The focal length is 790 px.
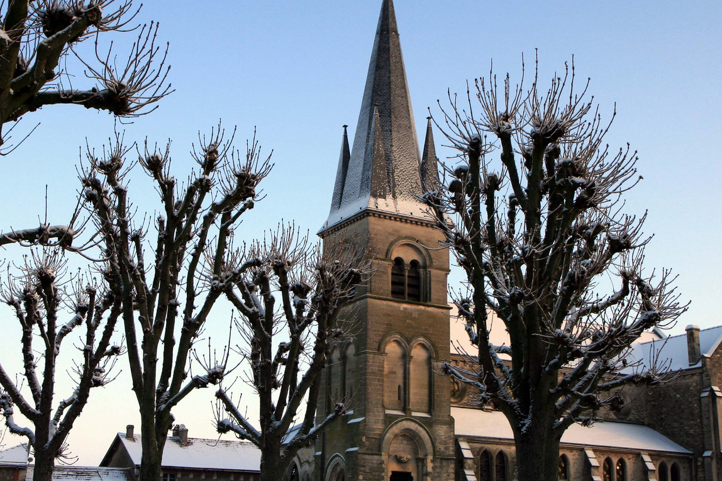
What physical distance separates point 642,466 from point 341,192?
65.5ft

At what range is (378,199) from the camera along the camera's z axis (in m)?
36.3

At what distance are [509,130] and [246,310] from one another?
6.02 metres

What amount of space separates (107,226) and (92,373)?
4653 millimetres

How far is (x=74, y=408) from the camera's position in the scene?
16040mm

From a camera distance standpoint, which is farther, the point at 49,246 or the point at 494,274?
the point at 494,274

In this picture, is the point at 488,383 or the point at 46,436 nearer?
the point at 488,383

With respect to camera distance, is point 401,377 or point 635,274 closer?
point 635,274

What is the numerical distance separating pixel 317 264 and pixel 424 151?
2434 centimetres

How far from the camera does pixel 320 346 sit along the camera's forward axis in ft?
49.5

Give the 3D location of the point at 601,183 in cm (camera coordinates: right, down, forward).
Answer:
(412, -98, 1363)

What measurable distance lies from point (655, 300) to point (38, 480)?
12.5 meters

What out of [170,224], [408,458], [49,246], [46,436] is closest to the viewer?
[49,246]

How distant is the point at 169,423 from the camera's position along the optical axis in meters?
12.6

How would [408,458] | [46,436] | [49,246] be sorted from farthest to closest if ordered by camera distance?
[408,458]
[46,436]
[49,246]

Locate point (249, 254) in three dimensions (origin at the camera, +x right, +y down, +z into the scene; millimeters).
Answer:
(-2323, 293, 16409)

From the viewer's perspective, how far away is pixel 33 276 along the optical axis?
15.9 m

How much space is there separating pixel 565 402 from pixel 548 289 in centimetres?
256

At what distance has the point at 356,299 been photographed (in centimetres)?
3530

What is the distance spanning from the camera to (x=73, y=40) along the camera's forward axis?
8.53m

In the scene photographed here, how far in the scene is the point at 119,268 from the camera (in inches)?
493

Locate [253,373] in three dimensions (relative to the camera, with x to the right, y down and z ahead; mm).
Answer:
(-2175, 2706, 15819)

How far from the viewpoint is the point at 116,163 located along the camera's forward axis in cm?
1327
